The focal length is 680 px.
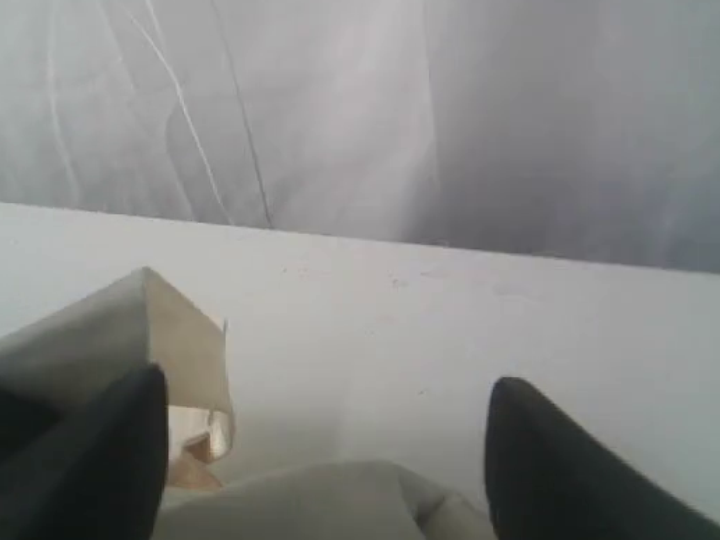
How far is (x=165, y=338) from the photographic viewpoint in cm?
17.8

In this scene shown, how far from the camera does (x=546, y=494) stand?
0.095 meters

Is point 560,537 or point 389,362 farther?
point 389,362

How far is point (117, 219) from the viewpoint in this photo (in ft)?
1.881

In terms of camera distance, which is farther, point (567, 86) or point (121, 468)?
point (567, 86)

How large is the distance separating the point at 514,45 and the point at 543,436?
392mm

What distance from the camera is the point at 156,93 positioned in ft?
1.892

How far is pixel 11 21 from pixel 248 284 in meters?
0.321

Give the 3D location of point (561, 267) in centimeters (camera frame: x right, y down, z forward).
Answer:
(13.8, -0.2, 48.0)

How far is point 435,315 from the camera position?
18.14 inches

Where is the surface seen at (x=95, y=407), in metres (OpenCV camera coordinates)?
(-0.038, 0.019, 0.097)

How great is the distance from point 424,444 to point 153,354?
253 mm

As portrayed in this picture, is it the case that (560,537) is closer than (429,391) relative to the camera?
Yes

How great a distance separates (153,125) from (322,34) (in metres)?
0.204

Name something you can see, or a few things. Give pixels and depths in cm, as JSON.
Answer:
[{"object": "white curtain", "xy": [305, 61], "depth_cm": 50.3}]

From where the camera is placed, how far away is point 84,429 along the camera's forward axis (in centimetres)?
9.1

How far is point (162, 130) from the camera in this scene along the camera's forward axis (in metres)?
0.605

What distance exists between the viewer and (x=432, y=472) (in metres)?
0.381
